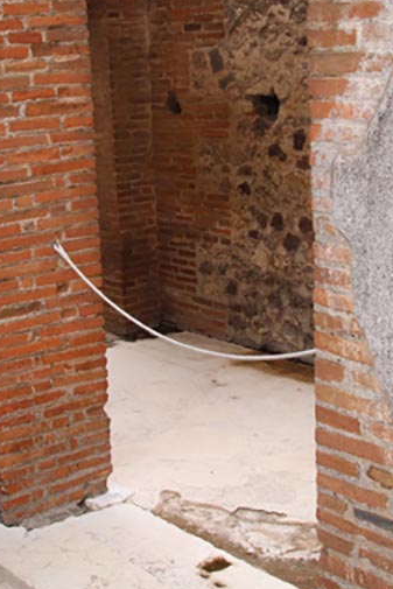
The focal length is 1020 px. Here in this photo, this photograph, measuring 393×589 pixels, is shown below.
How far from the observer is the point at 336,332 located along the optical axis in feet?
8.69

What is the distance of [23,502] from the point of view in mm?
4404

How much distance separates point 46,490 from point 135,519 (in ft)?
1.37

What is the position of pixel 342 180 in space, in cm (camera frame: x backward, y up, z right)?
(-253, 29, 36)

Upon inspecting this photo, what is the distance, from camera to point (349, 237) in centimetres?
255

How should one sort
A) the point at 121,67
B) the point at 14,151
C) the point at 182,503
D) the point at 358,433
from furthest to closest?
the point at 121,67 → the point at 182,503 → the point at 14,151 → the point at 358,433

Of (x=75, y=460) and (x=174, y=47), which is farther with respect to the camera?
(x=174, y=47)

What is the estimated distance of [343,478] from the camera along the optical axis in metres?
2.73

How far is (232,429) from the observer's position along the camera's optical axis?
18.8 feet

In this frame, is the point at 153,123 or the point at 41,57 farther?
the point at 153,123

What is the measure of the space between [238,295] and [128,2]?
232cm

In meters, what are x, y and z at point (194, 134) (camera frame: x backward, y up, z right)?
(-7.38, 1.17, -0.02)

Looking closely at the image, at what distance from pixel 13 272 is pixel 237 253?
3261mm

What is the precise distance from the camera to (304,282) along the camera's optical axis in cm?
674

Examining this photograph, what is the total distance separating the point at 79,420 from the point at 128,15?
13.1ft

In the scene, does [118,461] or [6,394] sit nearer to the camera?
[6,394]

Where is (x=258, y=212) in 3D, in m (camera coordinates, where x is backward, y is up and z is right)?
(-6.99, 0.56, 0.43)

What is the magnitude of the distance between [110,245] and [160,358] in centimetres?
126

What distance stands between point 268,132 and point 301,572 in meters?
3.35

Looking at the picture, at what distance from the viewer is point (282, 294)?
695 centimetres

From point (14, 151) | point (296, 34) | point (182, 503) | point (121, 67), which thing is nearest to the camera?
point (14, 151)

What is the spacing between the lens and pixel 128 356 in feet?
23.0

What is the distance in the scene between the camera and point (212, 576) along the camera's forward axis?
3973 millimetres
